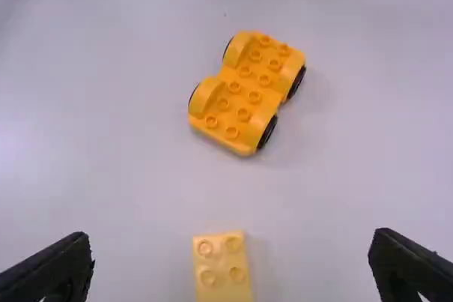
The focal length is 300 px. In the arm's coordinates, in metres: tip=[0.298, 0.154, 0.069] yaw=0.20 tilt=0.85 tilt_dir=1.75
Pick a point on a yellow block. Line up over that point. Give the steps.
Yellow block: pixel (223, 275)
Spot straight below the gripper: (229, 254)
Error right in the picture ~ -0.003 m
Error up in the picture ~ -0.012 m
Picture right, in the arm's axes = (cos(yaw), sin(yaw)) = (cos(0.20), sin(0.20)) = (0.980, 0.199)
Picture up, in the arm's axes = (-sin(yaw), cos(yaw)) = (-0.199, 0.980)
Move = error right * picture right + error up * picture up = -0.003 * (0.980, 0.199) + (-0.012) * (-0.199, 0.980) = (-0.001, -0.012) m
Goal = tip + move = (0.298, 0.154) + (-0.001, -0.012) = (0.297, 0.142) m
Length of the move = sqrt((-0.001)**2 + (-0.012)**2) = 0.012 m
Lined up before the move (within 0.02 m)? 0.012 < 0.02, so yes
